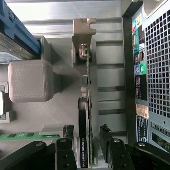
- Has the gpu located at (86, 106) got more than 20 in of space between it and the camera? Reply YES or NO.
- NO.
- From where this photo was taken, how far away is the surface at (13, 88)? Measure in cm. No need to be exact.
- 9 cm.
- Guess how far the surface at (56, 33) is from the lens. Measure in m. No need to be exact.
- 0.24 m.
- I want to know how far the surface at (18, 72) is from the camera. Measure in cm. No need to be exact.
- 9 cm.
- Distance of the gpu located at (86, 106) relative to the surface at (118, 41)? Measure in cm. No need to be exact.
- 14 cm.
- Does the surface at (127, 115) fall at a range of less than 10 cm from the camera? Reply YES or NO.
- NO.
